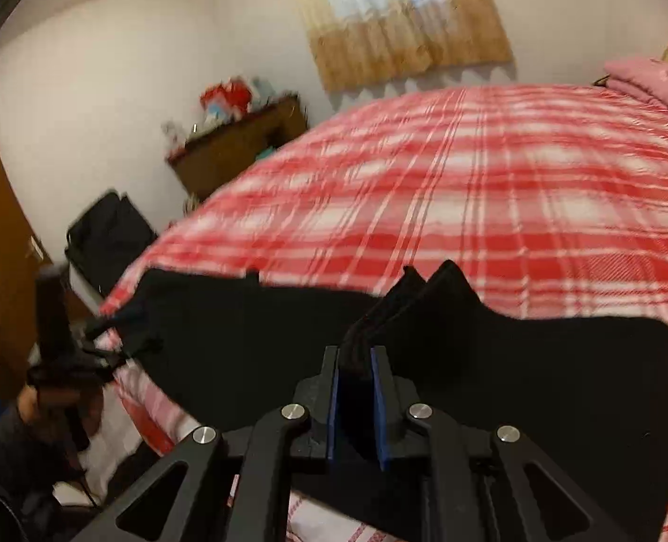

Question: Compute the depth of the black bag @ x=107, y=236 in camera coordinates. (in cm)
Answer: 150.0

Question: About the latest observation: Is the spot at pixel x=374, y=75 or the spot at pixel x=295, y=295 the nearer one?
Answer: spot at pixel x=295, y=295

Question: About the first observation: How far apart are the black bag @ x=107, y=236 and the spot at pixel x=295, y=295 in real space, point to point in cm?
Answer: 194.2

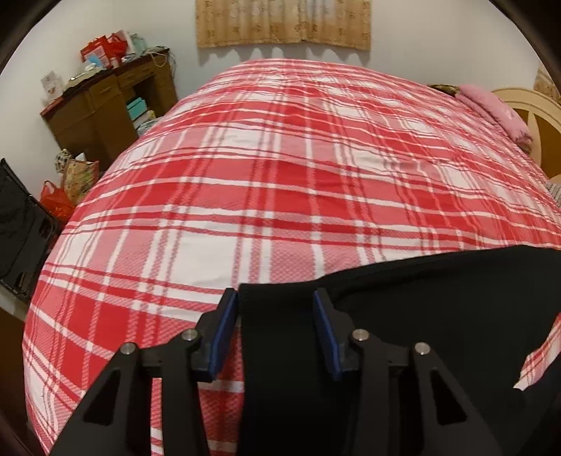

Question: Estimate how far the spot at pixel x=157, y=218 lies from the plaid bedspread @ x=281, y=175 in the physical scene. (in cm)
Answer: 12.0

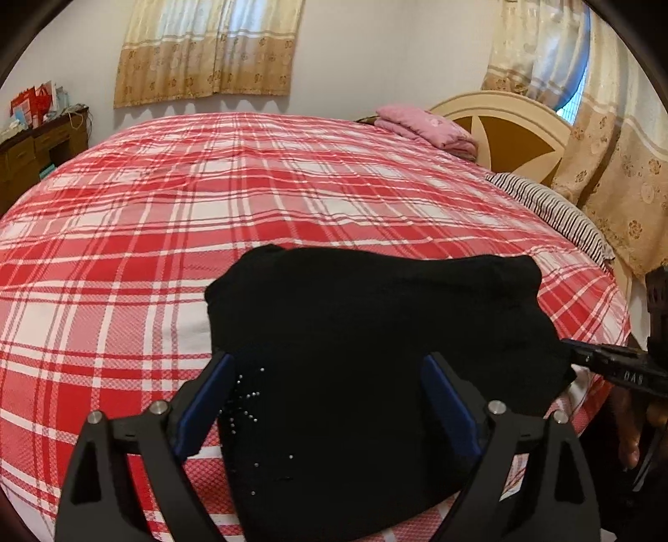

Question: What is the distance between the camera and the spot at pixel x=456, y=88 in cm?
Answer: 119.8

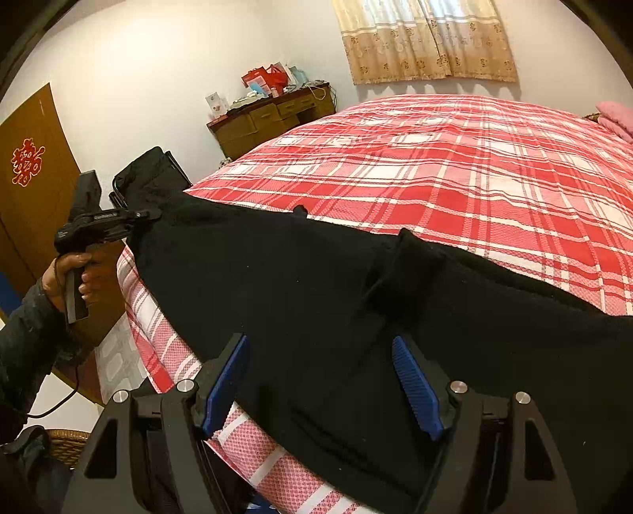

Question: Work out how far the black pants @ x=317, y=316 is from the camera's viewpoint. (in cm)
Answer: 15.2

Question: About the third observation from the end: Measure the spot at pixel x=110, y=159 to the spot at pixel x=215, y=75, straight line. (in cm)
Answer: 124.6

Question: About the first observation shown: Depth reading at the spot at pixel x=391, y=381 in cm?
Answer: 8.6

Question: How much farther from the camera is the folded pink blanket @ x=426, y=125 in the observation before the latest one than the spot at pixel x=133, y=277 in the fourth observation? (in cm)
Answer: 75.3

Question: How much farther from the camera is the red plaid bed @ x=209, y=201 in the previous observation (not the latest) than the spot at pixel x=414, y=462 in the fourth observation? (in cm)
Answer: 19.9

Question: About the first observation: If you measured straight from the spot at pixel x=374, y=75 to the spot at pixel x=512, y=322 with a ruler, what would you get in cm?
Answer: 231.4

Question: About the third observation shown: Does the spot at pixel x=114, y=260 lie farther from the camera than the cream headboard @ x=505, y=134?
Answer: no

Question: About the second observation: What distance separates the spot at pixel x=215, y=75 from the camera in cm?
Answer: 153.0

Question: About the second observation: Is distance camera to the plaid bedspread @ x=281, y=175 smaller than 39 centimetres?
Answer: yes

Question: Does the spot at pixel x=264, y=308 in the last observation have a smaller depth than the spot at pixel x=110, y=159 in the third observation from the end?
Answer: yes

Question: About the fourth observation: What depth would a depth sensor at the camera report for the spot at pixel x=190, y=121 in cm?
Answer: 161.1

